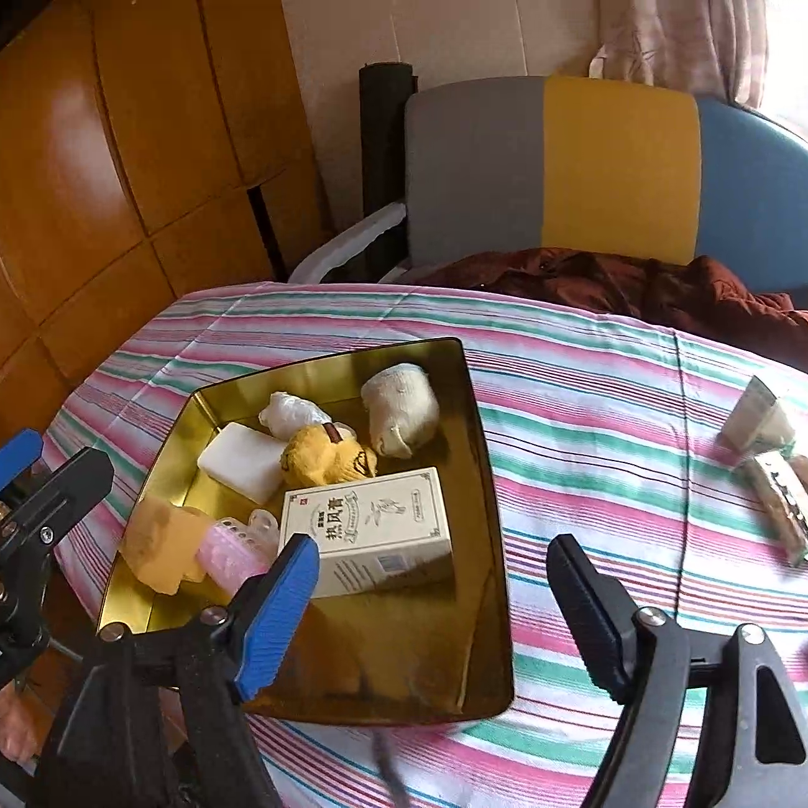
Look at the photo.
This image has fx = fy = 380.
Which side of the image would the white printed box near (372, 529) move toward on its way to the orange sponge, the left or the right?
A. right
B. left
B
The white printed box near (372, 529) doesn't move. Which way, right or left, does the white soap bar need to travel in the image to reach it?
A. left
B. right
B
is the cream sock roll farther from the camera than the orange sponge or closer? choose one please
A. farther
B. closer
A
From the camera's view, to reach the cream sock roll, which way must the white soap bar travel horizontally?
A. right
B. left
A
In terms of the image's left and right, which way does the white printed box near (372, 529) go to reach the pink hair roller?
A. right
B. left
B
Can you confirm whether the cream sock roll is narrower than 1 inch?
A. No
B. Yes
A
